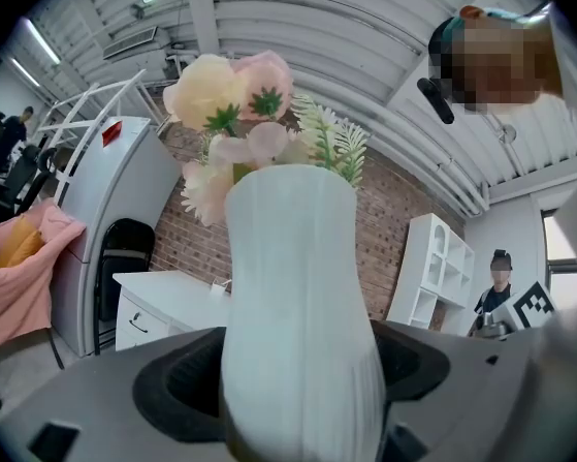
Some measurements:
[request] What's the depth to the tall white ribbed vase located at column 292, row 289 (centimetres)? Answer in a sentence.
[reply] The distance from the camera to the tall white ribbed vase located at column 292, row 289 is 6.1cm.
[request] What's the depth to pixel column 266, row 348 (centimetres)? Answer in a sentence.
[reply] The distance from the camera to pixel column 266, row 348 is 5.2cm.
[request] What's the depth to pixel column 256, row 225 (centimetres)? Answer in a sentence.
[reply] The distance from the camera to pixel column 256, row 225 is 7.1cm.
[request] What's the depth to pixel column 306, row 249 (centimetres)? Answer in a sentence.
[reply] The distance from the camera to pixel column 306, row 249 is 6.6cm.
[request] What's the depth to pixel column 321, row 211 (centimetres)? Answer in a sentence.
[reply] The distance from the camera to pixel column 321, row 211 is 7.3cm.
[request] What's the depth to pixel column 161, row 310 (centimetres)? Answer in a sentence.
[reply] The distance from the camera to pixel column 161, row 310 is 47.2cm.
